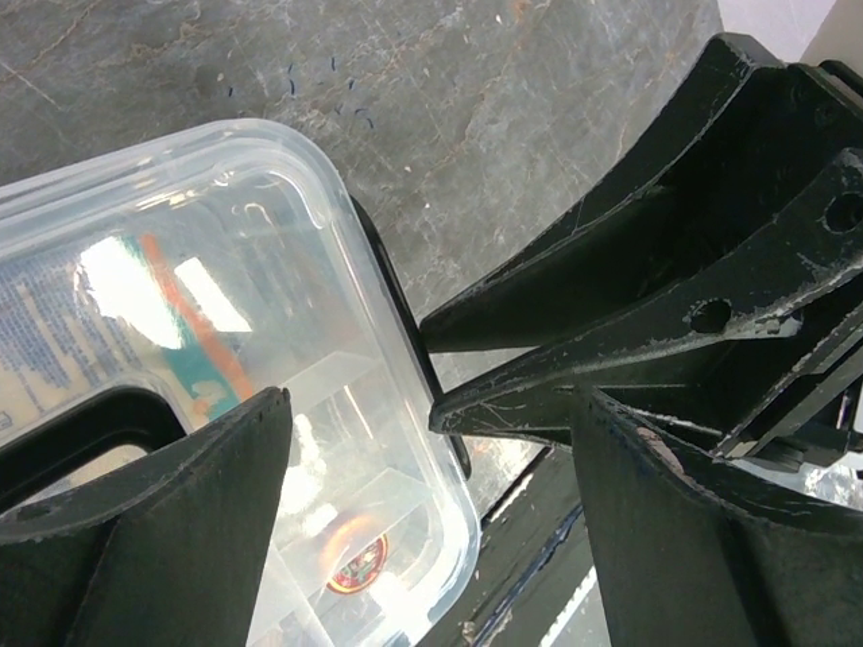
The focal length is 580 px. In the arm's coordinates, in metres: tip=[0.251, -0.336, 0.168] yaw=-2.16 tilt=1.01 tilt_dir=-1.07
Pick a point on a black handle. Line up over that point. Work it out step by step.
Black handle: pixel (55, 438)
Going straight down, the gripper lands at: (234, 356)
Offset right in the image ≈ -0.078 m
Offset up in the image ≈ -0.003 m
Image right, in the arm's axes = (cos(yaw), sin(yaw)) = (cos(-2.16), sin(-2.16)) = (-0.556, -0.831)
Image up, in the arm's axes = (-sin(yaw), cos(yaw)) = (0.831, -0.556)
Move = offset right * image right + offset up * image up = -0.078 * (-0.556, -0.831) + (-0.003) * (0.831, -0.556) = (0.041, 0.066) m
New position = tip + move = (0.251, -0.336) + (0.041, 0.066) = (0.292, -0.270) m
Distance to move = sqrt(0.041^2 + 0.066^2) = 0.078 m
Lined up already (within 0.02 m)? 0.078 >= 0.02, so no
